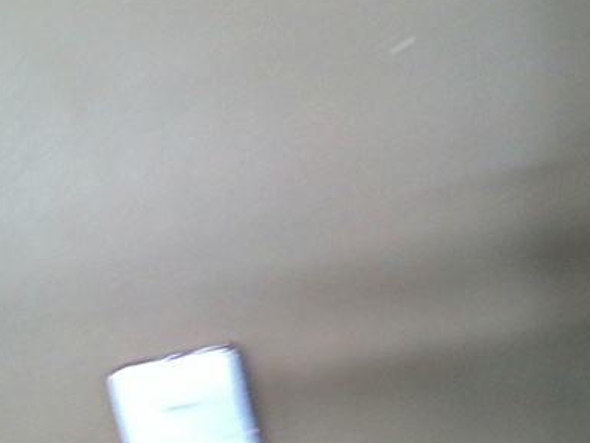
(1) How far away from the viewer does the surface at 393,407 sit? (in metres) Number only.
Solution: 0.351
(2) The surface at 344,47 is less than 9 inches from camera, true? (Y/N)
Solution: N
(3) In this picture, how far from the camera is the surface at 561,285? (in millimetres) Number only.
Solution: 352
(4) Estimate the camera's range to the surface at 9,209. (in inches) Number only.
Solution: 13.2
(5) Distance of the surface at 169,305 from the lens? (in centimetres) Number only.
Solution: 34.3
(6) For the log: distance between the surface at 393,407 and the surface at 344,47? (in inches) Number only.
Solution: 8.3
